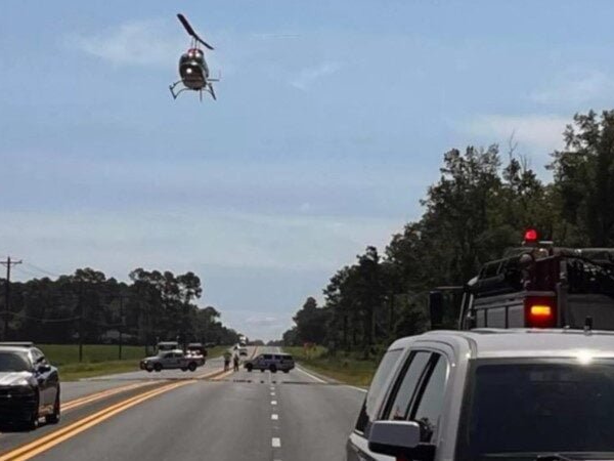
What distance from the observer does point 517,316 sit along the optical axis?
47.5 ft

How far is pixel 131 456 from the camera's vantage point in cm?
1980

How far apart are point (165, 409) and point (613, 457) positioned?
27.5 metres

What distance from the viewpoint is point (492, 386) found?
21.1 feet

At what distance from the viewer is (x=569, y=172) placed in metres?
68.8

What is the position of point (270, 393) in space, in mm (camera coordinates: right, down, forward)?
(-1200, 5390, 45015)

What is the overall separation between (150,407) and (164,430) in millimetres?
8618

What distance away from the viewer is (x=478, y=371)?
21.2 feet

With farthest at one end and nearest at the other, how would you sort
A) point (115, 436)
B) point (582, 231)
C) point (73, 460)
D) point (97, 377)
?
point (97, 377) → point (582, 231) → point (115, 436) → point (73, 460)

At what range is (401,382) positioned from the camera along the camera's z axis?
781 cm

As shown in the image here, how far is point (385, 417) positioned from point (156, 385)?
44.3 meters

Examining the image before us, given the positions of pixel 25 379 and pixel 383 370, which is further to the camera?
pixel 25 379

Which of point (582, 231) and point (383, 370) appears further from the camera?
point (582, 231)

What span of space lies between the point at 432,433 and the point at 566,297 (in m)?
8.06

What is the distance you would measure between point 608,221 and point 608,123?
45.4 feet

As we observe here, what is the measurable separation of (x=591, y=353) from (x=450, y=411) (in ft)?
2.65

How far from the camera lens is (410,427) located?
20.3 feet

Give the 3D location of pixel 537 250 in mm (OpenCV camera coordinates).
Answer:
(2522, 218, 14971)

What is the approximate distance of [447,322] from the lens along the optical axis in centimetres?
4979

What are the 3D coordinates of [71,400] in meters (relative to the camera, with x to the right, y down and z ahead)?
(-6.60, 4.74, 38.01)

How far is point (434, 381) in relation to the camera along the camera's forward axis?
6.99 meters

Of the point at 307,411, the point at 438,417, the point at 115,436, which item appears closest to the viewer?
the point at 438,417

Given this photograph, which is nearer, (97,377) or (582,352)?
(582,352)
